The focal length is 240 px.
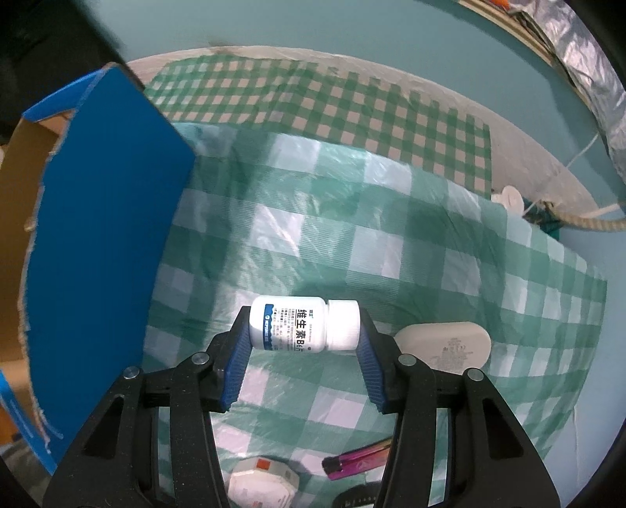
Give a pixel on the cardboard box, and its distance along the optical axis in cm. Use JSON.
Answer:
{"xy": [102, 235], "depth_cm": 9.6}

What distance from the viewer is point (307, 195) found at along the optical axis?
0.159 metres

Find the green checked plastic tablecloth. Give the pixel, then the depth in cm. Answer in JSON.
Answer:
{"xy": [352, 242], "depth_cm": 15.4}

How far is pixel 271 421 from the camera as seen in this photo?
14.2cm

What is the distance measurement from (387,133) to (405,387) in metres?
0.590

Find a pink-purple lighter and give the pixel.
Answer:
(358, 463)

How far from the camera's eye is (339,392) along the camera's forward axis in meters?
0.143

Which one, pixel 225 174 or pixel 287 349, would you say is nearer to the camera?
pixel 287 349

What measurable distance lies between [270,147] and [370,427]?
0.219 meters

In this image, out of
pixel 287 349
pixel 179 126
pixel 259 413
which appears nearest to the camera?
pixel 287 349

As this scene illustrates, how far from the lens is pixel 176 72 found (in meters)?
0.583

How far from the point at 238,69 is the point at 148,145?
68.0 centimetres

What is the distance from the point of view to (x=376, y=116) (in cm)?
52.0

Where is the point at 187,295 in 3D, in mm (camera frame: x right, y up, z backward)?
(-82, -30, -156)

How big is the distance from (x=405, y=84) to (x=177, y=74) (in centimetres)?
74.7

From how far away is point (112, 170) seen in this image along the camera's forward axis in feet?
0.296

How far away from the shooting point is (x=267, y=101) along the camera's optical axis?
531mm

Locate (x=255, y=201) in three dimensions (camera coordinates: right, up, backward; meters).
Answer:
(-0.033, 0.035, -0.161)

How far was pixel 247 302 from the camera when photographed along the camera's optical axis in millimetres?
154

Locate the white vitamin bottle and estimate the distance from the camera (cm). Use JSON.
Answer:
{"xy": [303, 328], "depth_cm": 10.6}

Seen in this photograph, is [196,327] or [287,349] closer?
[287,349]

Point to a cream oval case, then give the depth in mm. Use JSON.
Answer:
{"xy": [444, 344], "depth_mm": 117}
